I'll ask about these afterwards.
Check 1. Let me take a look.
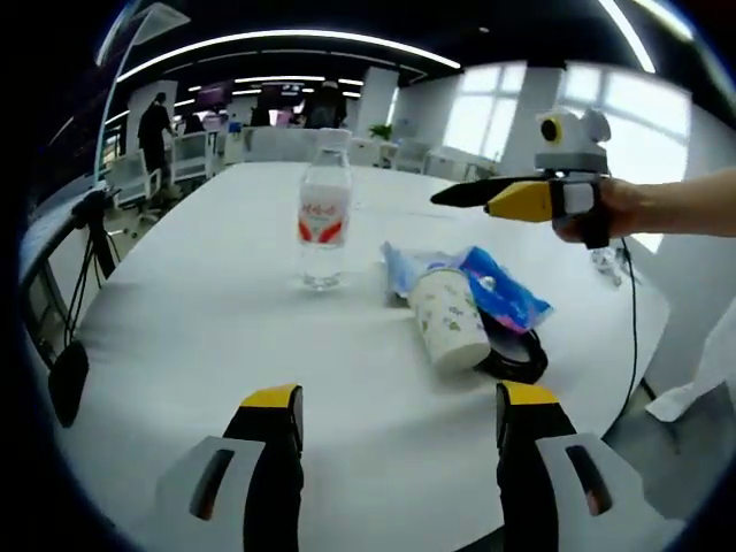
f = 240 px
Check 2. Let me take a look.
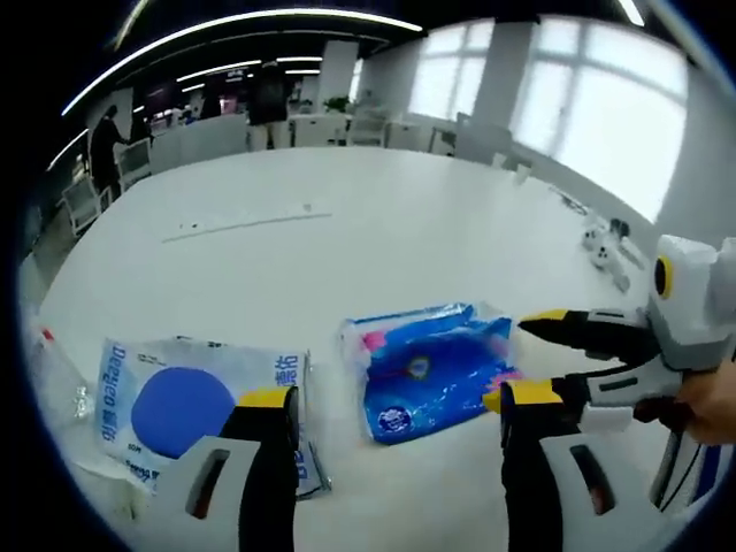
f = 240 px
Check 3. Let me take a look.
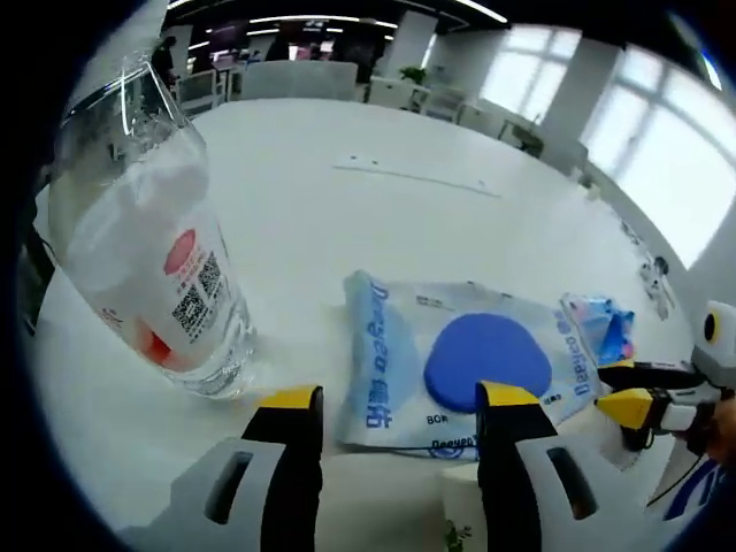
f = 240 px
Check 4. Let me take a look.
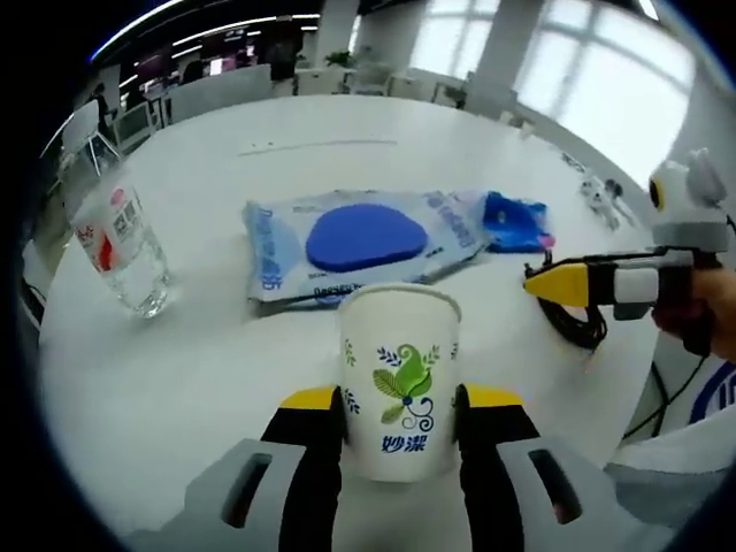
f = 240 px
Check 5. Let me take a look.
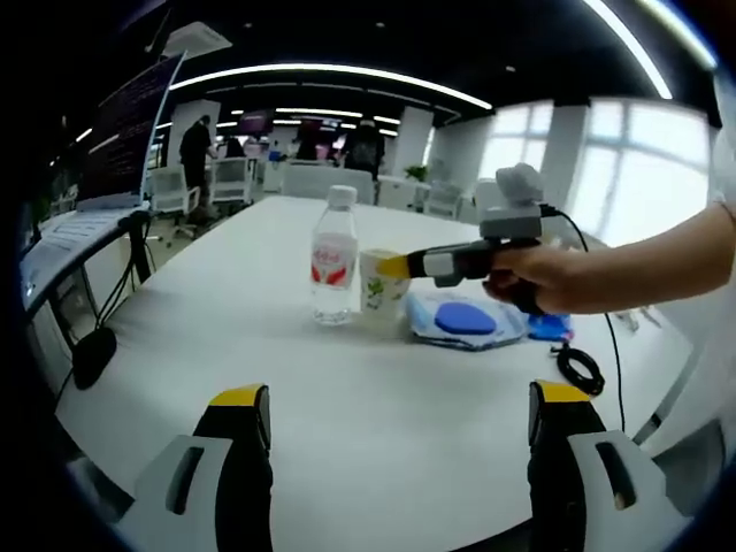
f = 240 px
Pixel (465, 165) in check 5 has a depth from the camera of 454.9 centimeters.
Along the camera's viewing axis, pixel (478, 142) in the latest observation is 407.5 centimeters out.
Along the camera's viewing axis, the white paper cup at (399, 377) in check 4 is 8.7 centimeters out.
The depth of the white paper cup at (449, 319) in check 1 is 19.9 centimeters.
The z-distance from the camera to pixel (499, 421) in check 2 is 15.8 centimeters.
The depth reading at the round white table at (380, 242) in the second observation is 32.2 centimeters.
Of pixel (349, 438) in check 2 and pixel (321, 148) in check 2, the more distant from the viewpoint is pixel (321, 148) in check 2.
